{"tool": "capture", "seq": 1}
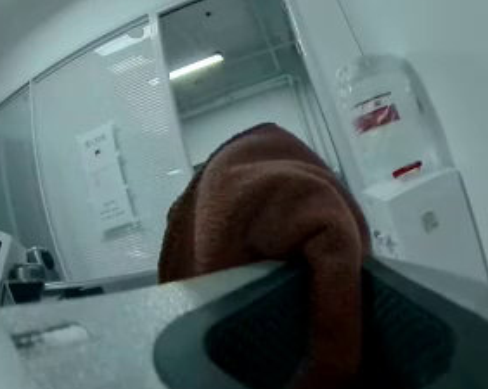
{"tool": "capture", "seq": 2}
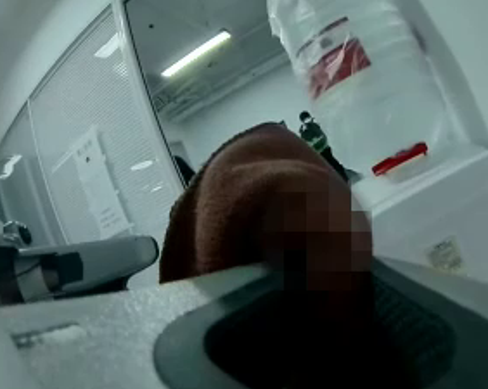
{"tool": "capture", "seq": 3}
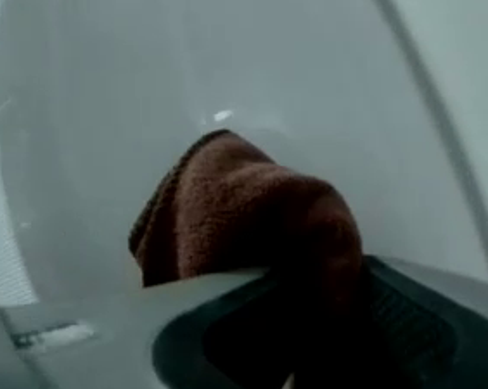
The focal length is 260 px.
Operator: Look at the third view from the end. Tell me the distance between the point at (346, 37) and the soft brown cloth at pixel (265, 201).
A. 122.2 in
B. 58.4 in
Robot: B. 58.4 in
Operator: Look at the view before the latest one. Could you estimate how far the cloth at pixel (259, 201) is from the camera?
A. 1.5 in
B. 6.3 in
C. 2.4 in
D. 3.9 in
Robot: D. 3.9 in
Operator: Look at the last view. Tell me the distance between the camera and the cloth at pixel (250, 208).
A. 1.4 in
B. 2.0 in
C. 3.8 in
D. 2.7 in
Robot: C. 3.8 in
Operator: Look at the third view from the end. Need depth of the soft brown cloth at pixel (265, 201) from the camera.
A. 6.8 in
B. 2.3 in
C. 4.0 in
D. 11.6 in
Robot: C. 4.0 in
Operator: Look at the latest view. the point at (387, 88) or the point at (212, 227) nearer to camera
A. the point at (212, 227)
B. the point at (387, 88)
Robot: A. the point at (212, 227)
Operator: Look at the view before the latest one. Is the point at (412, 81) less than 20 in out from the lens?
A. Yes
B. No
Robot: A. Yes
